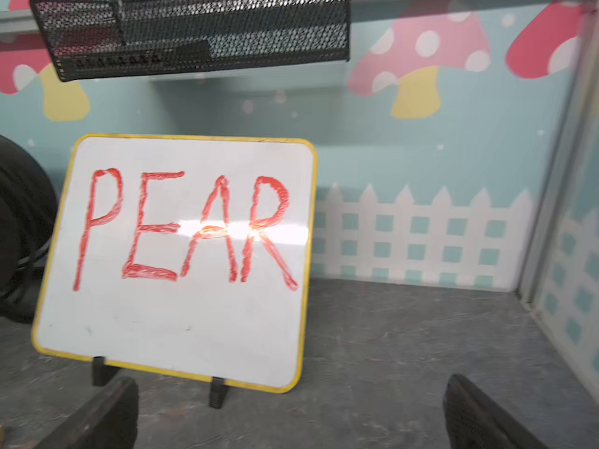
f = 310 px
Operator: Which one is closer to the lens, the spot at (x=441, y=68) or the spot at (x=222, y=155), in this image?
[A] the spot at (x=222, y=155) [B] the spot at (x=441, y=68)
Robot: A
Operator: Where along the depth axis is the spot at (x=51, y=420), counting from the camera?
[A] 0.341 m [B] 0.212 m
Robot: A
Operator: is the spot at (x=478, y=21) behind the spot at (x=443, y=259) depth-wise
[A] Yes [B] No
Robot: B
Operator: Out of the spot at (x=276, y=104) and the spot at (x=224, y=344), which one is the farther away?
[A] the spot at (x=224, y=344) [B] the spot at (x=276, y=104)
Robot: B
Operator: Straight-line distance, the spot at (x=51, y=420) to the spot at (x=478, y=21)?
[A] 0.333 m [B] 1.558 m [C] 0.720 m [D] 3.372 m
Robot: C
